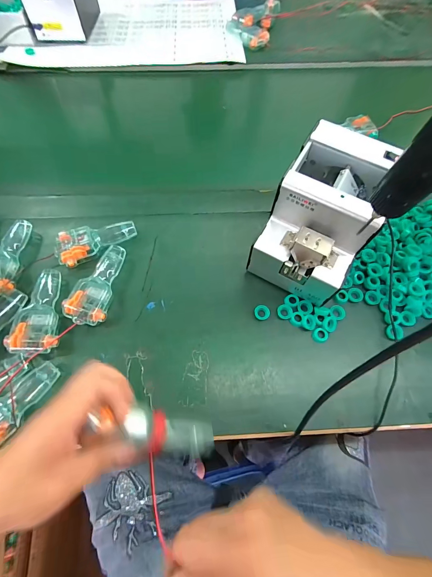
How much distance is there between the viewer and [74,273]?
0.442 meters

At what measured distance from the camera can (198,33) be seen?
2.474 ft

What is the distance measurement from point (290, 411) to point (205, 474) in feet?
1.966

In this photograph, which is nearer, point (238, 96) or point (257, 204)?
point (257, 204)

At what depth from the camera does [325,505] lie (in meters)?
0.456

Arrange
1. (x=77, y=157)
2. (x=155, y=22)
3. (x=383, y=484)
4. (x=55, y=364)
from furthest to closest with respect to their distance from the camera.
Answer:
1. (x=77, y=157)
2. (x=383, y=484)
3. (x=155, y=22)
4. (x=55, y=364)

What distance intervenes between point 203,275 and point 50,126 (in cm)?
119.7

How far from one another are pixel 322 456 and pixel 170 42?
102.4cm

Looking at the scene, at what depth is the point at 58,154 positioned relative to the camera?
1.260 meters

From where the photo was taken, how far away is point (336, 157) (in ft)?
1.192

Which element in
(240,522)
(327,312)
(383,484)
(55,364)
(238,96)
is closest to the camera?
(240,522)

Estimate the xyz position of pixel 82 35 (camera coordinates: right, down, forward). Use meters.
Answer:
(-0.330, -0.626, 0.698)

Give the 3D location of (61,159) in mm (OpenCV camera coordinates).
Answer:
(-702, -584, 1280)

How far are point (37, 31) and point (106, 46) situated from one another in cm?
16.0

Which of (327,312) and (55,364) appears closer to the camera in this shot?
(55,364)

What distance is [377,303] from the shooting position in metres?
0.426

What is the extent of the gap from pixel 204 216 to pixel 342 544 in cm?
43.7

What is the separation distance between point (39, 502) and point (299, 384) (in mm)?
298

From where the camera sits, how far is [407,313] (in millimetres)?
421

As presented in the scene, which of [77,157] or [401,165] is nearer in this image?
[401,165]

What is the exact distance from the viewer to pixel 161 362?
388mm

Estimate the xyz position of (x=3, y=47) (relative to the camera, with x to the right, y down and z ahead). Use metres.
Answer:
(-0.514, -0.584, 0.682)

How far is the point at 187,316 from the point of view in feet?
1.360
